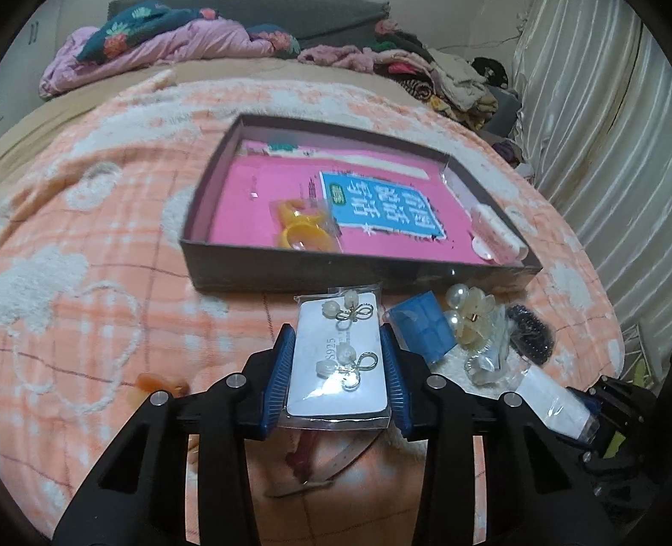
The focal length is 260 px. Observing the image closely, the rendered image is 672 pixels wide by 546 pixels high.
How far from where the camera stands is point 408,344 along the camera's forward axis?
14.9 centimetres

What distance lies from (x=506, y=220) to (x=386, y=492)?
289 mm

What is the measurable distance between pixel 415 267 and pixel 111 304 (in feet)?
0.634

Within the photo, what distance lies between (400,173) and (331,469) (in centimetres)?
32.3

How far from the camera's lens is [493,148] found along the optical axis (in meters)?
1.250

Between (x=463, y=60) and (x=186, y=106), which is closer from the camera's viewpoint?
(x=186, y=106)

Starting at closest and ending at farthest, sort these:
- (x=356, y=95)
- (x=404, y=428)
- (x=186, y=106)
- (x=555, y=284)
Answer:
(x=404, y=428) < (x=555, y=284) < (x=186, y=106) < (x=356, y=95)

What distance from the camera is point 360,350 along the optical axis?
4.33 inches

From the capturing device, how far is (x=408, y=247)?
0.220 meters

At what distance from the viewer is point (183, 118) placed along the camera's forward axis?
294mm

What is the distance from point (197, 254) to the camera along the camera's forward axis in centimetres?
12.4

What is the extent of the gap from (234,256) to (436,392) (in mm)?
112

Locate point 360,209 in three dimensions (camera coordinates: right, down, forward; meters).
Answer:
(0.022, -0.057, 0.231)

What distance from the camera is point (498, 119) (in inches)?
54.28

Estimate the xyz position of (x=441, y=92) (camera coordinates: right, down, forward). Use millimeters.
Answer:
(687, -1172, 1312)

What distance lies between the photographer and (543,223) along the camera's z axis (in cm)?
38.0

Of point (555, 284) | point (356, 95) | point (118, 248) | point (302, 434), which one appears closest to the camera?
point (302, 434)

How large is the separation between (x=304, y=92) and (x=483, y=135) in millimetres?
1410

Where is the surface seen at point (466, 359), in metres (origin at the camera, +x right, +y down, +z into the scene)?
(0.097, 0.064, 0.170)

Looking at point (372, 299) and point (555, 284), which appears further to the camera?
point (555, 284)

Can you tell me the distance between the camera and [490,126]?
1.416m

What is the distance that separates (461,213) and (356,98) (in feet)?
1.692

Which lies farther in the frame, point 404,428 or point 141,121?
point 141,121
